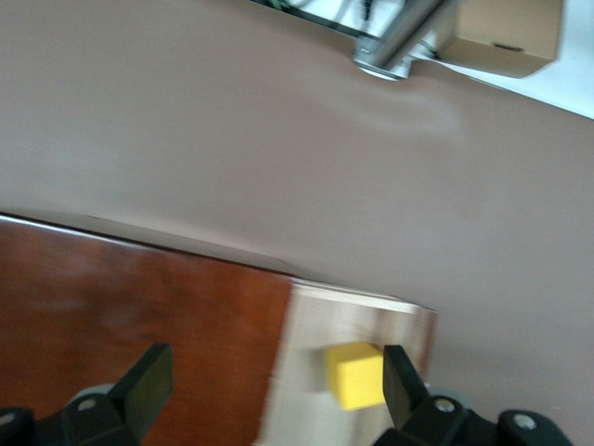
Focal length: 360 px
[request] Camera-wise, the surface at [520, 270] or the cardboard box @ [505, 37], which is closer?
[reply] The cardboard box @ [505, 37]
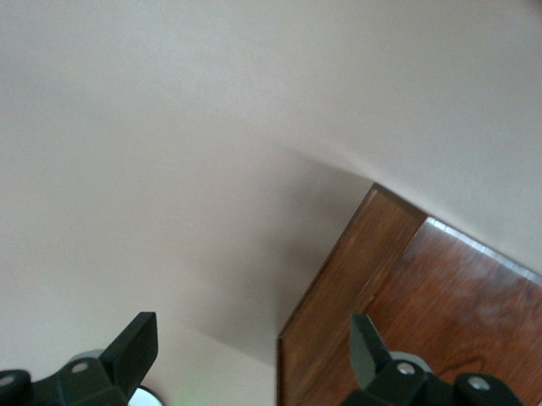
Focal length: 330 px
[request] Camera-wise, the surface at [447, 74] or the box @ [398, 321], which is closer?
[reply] The box @ [398, 321]
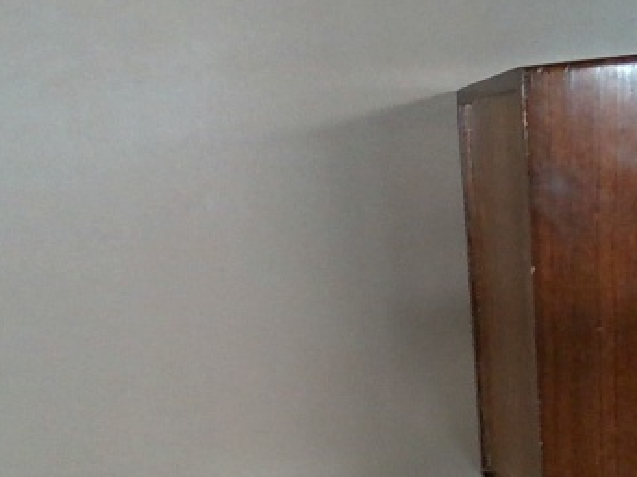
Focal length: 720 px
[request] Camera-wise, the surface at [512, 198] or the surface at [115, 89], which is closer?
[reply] The surface at [512, 198]
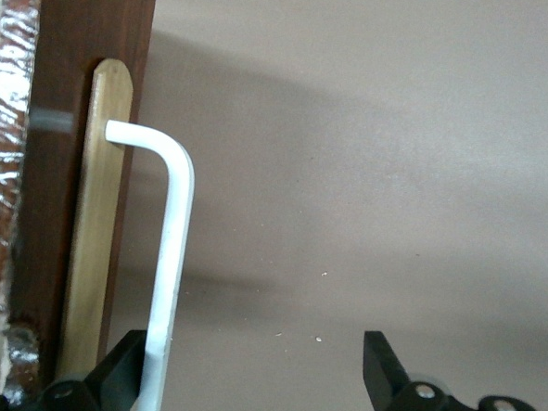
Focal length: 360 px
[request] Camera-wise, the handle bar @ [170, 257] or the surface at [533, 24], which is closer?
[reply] The handle bar @ [170, 257]
